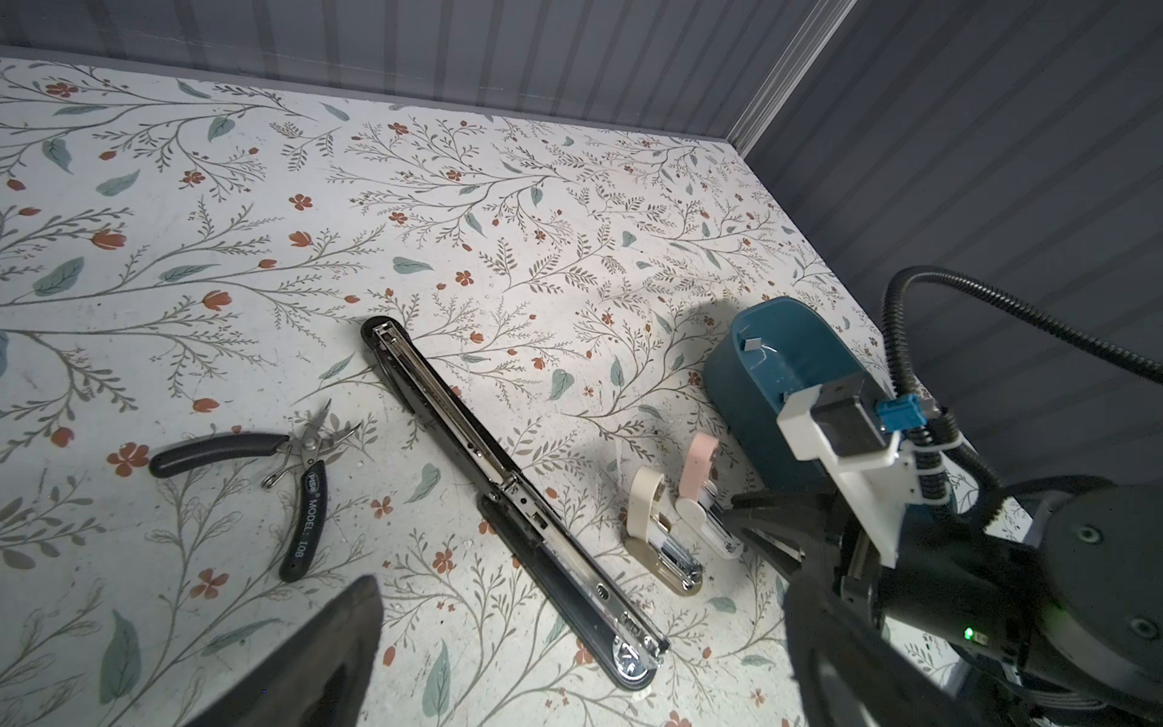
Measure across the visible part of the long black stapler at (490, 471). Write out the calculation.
True size ≈ 28.9 cm
Edges: (370, 318), (653, 678)
Size in pixels = √((653 - 370)² + (678 - 318)²) = 458 px
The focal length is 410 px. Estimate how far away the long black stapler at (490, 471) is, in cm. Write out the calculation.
Depth = focal length · true size / size in pixels = 410 · 28.9 / 458 = 25.9 cm
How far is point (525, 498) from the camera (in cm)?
26.5
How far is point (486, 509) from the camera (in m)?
0.269
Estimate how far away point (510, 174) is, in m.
0.470
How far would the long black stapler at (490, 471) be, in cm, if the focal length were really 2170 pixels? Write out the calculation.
Depth = focal length · true size / size in pixels = 2170 · 28.9 / 458 = 136.9 cm
